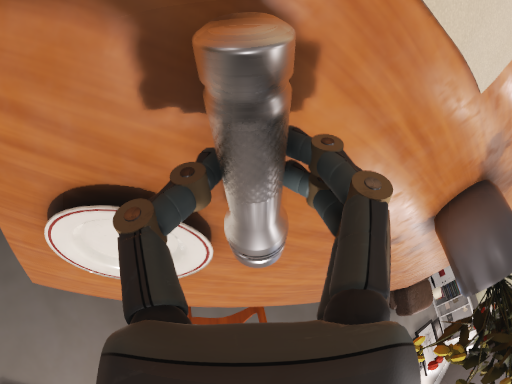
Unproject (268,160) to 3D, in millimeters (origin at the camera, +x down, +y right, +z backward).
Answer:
(-12, 5, -89)

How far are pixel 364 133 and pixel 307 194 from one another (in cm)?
9.9

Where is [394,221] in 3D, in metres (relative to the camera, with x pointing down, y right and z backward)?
(0.045, 0.212, -0.333)

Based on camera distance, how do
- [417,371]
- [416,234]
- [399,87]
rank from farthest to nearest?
[416,234], [399,87], [417,371]

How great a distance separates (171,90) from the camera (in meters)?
0.123

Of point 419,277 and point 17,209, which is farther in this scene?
point 419,277

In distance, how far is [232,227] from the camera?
0.147m

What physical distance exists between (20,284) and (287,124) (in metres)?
1.366

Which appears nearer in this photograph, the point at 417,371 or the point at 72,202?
the point at 417,371

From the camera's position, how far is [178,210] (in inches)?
3.51

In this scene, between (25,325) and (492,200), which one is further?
(25,325)

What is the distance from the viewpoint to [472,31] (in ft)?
0.316

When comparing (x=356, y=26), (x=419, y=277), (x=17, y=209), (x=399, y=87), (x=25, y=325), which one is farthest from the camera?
(x=419, y=277)

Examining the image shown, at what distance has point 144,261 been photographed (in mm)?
65

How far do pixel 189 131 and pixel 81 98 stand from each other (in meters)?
0.073

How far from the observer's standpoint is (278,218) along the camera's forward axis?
144 mm

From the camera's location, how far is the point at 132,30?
0.090m

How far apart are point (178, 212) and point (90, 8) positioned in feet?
0.351

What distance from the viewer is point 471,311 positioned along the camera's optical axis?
3.071 meters

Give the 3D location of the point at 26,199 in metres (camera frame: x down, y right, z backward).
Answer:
(0.007, -0.220, -0.163)

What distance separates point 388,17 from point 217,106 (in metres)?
0.116

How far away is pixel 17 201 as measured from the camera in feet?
0.530

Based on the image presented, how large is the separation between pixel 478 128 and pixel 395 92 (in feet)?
0.496
